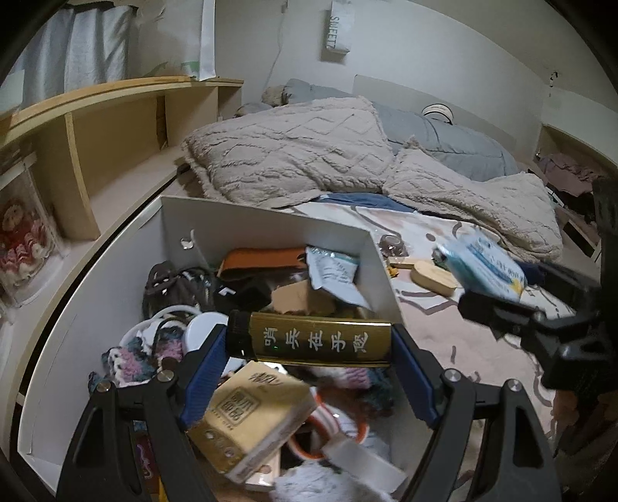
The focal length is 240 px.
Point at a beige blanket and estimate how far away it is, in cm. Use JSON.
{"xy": [294, 154], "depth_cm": 52.3}
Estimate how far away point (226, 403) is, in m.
0.118
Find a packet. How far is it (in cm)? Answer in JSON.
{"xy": [482, 267], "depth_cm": 12.0}
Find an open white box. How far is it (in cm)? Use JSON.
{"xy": [267, 228], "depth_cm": 27.4}
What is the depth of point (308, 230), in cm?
27.7
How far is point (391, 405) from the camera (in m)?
0.143
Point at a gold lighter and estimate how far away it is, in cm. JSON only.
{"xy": [313, 340], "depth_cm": 10.6}
